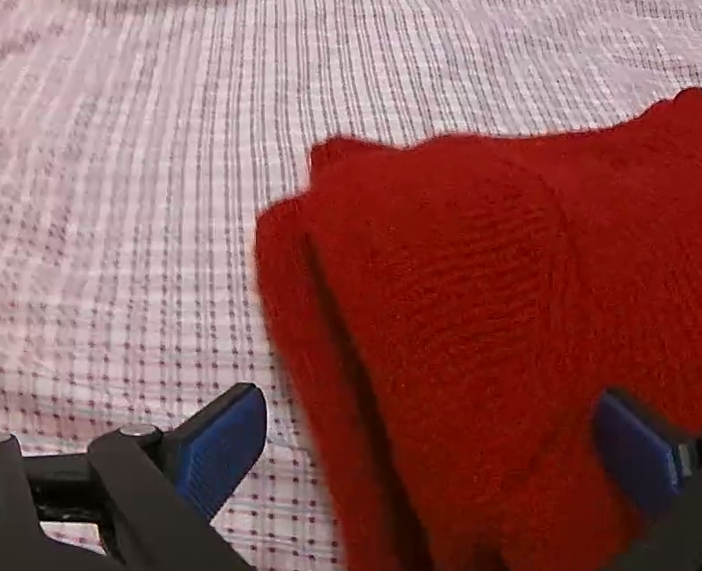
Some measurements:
[INFO] farther from camera (the spot at pixel (232, 90) vs the spot at pixel (31, 172)): spot at pixel (232, 90)
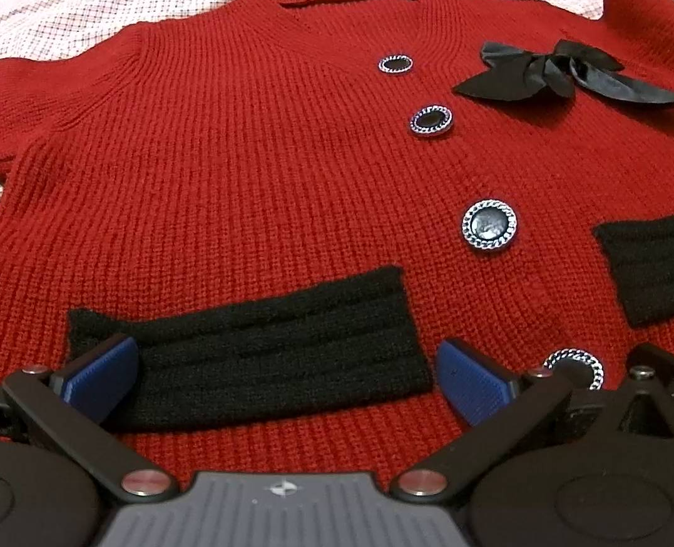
[INFO] farther from camera (the spot at pixel (19, 360) vs the spot at pixel (76, 434)): spot at pixel (19, 360)
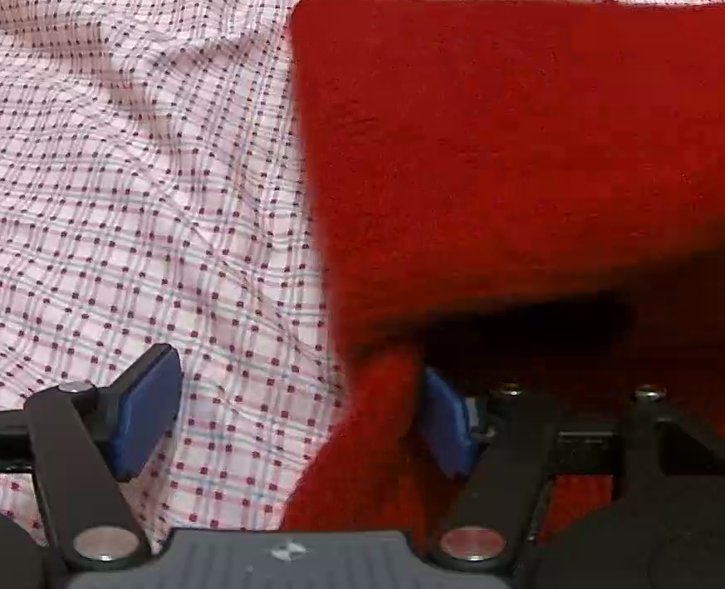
[INFO] farther from camera (the spot at pixel (124, 105) vs the spot at pixel (7, 256)): spot at pixel (124, 105)
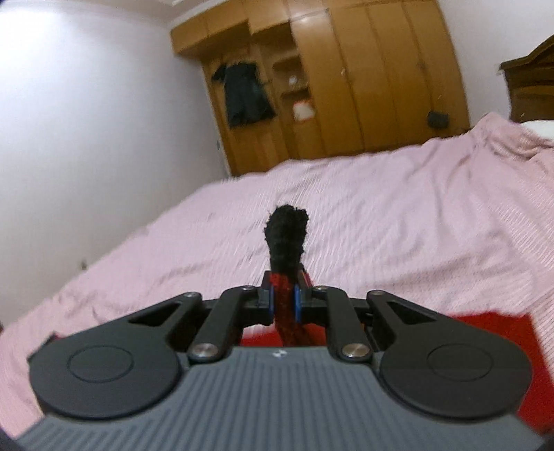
[INFO] farther from camera (the spot at pixel (131, 75) vs the spot at pixel (250, 141)): spot at pixel (250, 141)
